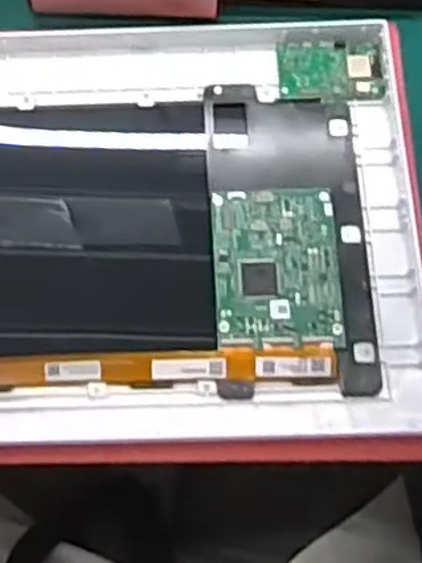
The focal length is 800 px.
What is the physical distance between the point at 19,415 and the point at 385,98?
0.286m

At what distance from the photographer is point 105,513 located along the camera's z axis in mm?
694

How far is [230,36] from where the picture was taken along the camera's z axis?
0.503 meters

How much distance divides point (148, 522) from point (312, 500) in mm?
138

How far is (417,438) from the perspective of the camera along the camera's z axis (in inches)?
17.29

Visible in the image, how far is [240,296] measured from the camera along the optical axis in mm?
449

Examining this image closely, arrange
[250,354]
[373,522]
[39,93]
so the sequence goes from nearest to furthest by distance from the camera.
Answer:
[250,354]
[39,93]
[373,522]

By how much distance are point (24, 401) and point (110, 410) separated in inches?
1.87

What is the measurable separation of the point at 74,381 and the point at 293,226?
152 mm

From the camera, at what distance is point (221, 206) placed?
0.466 meters

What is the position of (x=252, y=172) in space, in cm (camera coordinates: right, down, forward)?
(2.4, -6.6, 48.0)

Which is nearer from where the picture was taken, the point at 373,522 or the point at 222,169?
the point at 222,169

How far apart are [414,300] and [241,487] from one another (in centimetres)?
25.7

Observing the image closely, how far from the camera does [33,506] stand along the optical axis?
25.41 inches

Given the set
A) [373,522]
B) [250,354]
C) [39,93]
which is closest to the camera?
[250,354]

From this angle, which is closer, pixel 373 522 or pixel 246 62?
pixel 246 62

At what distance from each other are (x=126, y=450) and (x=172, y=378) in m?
0.048

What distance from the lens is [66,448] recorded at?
0.441 meters

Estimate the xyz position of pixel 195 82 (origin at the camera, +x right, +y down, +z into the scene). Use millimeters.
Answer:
(-10, -125, 495)

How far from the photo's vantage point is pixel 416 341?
1.476 feet

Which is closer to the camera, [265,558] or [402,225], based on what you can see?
[402,225]

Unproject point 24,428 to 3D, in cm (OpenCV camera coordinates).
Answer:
(-10.2, 8.1, 43.5)

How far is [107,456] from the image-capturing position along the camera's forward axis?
17.46 inches
